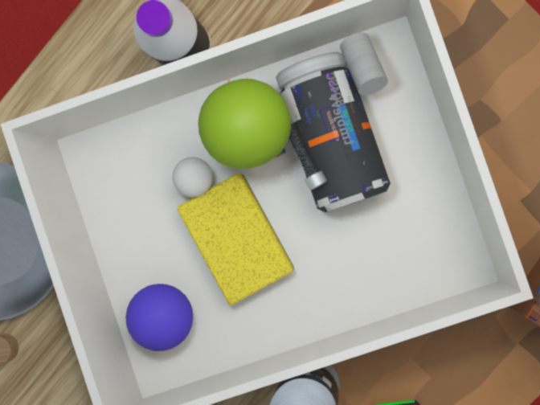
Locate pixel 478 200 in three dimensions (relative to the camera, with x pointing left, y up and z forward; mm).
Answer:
(-197, 2, 790)

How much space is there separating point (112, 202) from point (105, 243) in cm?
4.4

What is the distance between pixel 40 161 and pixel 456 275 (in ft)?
1.398

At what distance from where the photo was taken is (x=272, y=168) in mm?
865

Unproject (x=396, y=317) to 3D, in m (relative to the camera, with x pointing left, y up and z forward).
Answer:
(-0.126, -0.114, 0.834)

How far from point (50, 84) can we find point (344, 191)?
0.340 metres

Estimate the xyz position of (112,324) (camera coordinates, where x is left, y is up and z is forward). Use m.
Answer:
(0.160, -0.124, 0.863)

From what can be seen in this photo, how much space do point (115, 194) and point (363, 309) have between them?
283mm

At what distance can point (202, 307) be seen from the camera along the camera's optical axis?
87.1cm

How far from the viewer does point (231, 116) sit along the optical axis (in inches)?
28.14

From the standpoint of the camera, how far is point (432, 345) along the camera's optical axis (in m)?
0.849

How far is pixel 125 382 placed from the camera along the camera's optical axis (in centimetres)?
84.1

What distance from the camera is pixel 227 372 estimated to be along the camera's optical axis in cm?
85.6

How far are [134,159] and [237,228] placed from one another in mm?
136

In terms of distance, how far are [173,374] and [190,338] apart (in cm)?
4.1

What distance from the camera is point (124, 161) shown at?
0.880 m

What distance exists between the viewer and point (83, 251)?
0.853 metres

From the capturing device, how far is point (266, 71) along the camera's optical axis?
2.842ft
